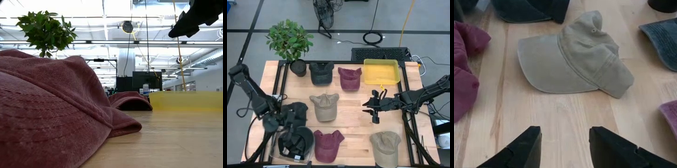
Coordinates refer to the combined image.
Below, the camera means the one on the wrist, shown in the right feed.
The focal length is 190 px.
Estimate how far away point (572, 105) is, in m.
0.324
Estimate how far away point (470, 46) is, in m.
0.352
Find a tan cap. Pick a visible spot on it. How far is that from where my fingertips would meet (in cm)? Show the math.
Where the fingertips would meet: pixel (565, 130), depth ~ 10.9 cm
Tan cap: pixel (575, 56), depth ~ 32.0 cm
Forward = object depth - fingertip depth = 32.0 - 10.9 = 21.1 cm
Right of the fingertips ~ 3.8 cm
Down from the fingertips ~ -8.9 cm
Straight-line distance = sqrt(forward**2 + right**2 + down**2) = sqrt(21.1**2 + 3.8**2 + (-8.9)**2) = 23.2 cm
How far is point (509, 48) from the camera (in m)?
0.398
